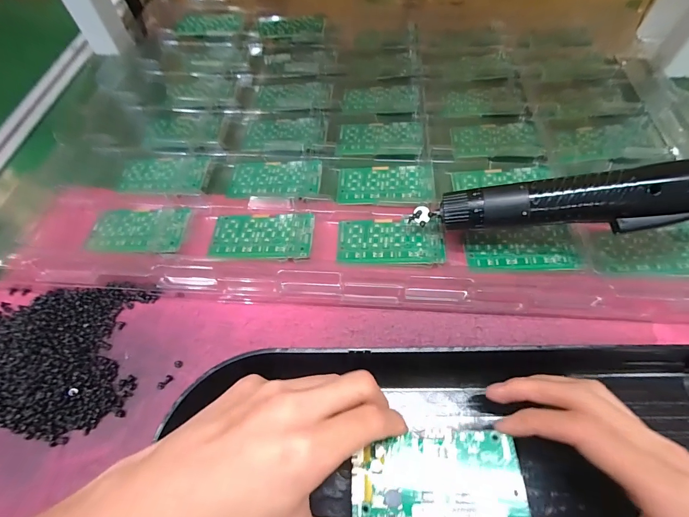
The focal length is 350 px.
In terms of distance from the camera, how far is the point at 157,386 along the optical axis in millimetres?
264

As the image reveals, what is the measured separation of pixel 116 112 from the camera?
392 millimetres

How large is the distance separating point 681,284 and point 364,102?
352 millimetres

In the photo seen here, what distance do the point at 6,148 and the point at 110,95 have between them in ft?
0.47

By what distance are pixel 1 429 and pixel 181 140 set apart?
11.60 inches

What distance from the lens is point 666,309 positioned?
0.28m

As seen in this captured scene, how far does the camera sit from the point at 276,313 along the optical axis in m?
0.29

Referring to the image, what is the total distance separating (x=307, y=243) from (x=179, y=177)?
157 millimetres

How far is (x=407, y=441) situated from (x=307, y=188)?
9.26 inches

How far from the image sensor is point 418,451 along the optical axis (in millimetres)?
213

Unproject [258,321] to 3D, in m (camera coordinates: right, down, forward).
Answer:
(-0.071, 0.052, 0.291)

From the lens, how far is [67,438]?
0.25 meters

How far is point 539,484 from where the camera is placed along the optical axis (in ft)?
0.74

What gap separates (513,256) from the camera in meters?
0.31

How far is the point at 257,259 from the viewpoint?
30.8 cm

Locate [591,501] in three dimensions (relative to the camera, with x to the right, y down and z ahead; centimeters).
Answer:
(15.4, 15.1, 21.9)

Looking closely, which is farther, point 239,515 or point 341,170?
point 341,170

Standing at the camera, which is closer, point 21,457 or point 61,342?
point 21,457

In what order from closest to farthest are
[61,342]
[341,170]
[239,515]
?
[239,515] < [61,342] < [341,170]

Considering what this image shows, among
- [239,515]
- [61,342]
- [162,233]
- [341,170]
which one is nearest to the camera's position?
[239,515]

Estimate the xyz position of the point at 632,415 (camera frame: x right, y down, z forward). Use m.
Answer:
(0.157, 0.086, 0.193)

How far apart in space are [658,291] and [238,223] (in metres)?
0.36
